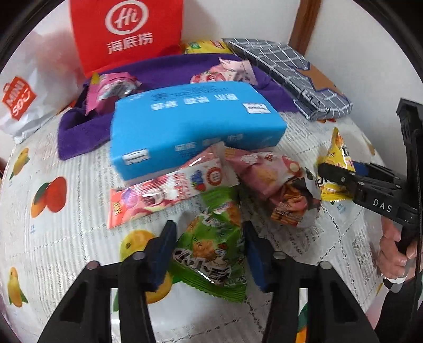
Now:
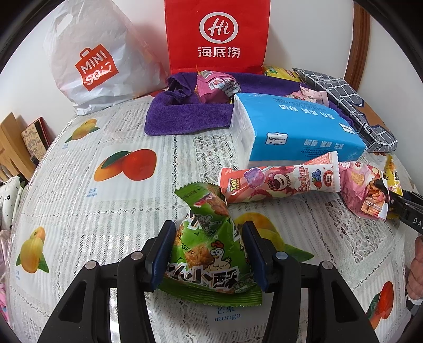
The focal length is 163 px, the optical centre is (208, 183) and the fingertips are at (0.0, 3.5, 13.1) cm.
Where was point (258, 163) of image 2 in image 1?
[134, 181]
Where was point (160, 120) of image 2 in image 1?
[66, 144]
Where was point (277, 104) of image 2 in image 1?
[151, 105]
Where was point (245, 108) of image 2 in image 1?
[112, 125]
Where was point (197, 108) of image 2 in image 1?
[88, 126]
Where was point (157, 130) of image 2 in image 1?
[67, 153]
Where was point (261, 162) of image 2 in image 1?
[137, 179]
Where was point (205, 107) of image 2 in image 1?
[94, 123]
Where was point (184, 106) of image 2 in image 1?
[77, 128]
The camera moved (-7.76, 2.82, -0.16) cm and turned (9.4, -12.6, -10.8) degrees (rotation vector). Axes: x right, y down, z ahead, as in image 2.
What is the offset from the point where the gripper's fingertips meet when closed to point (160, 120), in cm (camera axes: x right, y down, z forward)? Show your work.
Match in image 1: (66, 144)
Lens distortion: too large to triangulate
Estimated depth ≈ 19.2 cm
Right of the camera ≈ -6.1 cm
Down from the camera ≈ -8.1 cm
Offset = (right, down, depth) - fingertips = (-6.1, -8.1, 19.2) - (0.0, 3.5, 13.1) = (-6.1, -11.6, 6.1) cm
Between the fingers? no
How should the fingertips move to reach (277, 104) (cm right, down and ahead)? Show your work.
Match in image 1: (151, 105)
Lens distortion: too large to triangulate
Estimated depth ≈ 14.0 cm
Right of the camera ≈ 7.0 cm
Down from the camera ≈ -8.0 cm
Offset = (right, down, depth) - fingertips = (7.0, -8.0, 14.0) - (0.0, 3.5, 13.1) = (7.0, -11.5, 0.9) cm
Between the fingers? no
